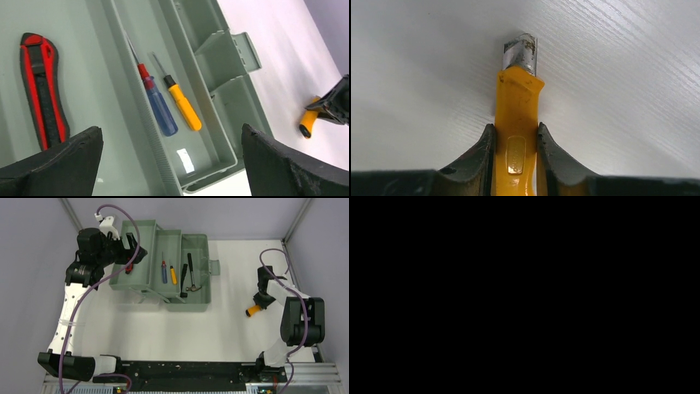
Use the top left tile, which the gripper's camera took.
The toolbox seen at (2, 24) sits 26.0 cm from the gripper's fingertips.
